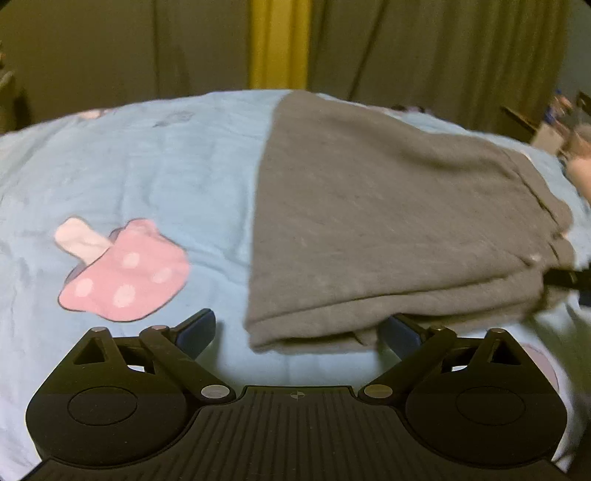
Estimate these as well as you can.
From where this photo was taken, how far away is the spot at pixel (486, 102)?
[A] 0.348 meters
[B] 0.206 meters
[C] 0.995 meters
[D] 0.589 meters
C
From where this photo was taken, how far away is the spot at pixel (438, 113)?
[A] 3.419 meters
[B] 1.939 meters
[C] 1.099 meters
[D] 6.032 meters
C
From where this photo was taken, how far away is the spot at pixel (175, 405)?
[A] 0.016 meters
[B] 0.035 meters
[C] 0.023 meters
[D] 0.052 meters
D
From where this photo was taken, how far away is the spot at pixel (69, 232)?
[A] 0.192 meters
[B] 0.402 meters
A
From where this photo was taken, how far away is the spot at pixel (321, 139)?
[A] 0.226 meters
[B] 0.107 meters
A
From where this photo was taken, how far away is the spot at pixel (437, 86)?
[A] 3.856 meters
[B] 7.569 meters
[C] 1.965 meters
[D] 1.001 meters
D
